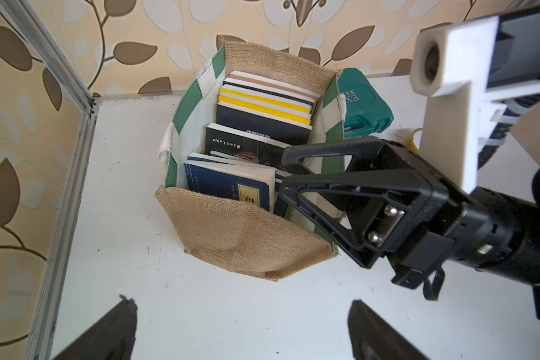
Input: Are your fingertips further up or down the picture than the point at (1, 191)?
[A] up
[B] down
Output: [B] down
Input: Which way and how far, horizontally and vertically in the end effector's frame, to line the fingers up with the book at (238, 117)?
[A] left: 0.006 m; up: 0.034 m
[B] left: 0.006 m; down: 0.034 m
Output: [A] left: 0.006 m; up: 0.034 m
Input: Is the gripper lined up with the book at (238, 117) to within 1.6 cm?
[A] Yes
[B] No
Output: [B] No
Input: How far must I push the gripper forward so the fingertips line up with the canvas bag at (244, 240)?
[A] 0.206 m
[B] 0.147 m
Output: [B] 0.147 m
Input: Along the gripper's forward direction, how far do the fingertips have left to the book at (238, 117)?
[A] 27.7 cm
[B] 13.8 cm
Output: [A] 27.7 cm
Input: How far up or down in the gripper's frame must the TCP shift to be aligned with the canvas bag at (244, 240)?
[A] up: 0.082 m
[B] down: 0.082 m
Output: [B] down: 0.082 m
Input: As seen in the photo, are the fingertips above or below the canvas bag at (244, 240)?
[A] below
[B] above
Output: [A] below
